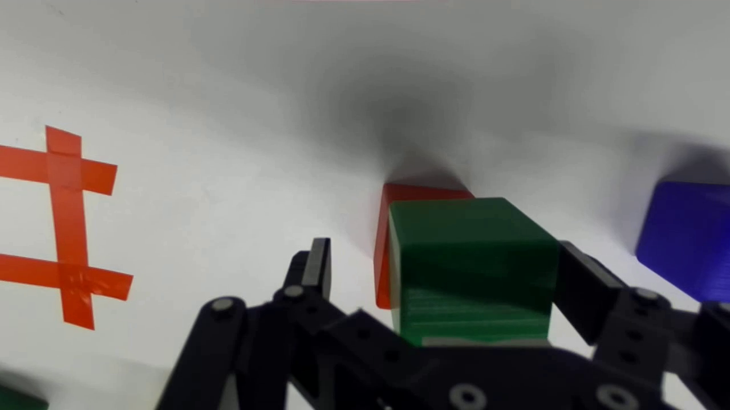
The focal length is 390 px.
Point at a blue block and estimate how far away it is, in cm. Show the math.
Pixel: (682, 249)
Opposite edges: (683, 182), (683, 290)
Apparent size = 290 - 182 = 108 px
Actual size: about 5.7 cm
Distance = focal length * actual size / apparent size = 390 * 5.7 / 108 = 20.6 cm
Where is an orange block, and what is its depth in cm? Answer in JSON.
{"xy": [394, 188], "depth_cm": 21.1}
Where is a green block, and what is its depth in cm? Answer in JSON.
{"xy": [472, 252], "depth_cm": 12.1}
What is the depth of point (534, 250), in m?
0.12
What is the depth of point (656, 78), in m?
0.20
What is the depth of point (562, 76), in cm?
20.1
